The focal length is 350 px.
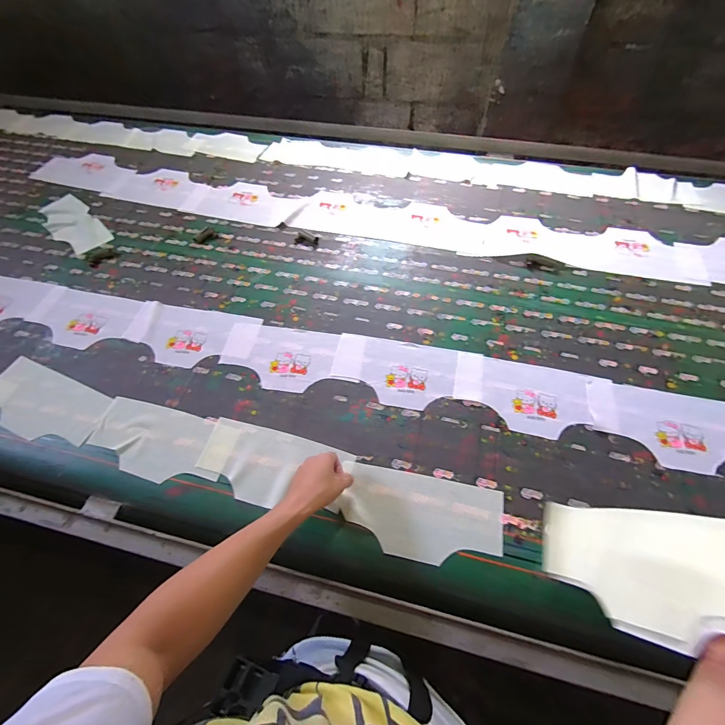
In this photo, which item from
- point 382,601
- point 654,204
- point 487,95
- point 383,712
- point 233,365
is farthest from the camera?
point 487,95

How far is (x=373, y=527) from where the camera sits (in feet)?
1.954

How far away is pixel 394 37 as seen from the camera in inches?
55.88

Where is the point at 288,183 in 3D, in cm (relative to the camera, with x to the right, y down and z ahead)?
(-23.4, -56.4, 111.7)

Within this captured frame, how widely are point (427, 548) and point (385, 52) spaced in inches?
71.29

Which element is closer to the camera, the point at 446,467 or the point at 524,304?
the point at 446,467

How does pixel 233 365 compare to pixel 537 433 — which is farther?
pixel 233 365

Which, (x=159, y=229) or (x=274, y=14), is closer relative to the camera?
(x=159, y=229)

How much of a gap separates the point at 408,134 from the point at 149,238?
1217mm

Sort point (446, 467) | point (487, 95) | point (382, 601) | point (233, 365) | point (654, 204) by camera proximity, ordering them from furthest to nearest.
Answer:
point (487, 95) > point (654, 204) > point (233, 365) > point (446, 467) > point (382, 601)

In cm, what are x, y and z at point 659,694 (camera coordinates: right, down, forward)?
(34.8, 38.9, 41.5)

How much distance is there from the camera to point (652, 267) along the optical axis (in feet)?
2.860

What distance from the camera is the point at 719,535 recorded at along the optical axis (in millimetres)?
388

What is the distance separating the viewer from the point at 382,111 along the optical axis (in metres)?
1.623

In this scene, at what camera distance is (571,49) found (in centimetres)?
126.3

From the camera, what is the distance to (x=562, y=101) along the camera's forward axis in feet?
4.685

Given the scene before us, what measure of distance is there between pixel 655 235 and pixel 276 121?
1.463 metres

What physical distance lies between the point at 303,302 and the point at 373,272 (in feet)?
0.640

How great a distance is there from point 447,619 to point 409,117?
6.080 feet

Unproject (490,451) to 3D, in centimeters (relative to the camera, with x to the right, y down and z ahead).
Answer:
(23.8, 16.5, 65.6)

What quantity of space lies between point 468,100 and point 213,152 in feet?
3.475

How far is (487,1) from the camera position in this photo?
125.1cm

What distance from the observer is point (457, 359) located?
0.752 metres
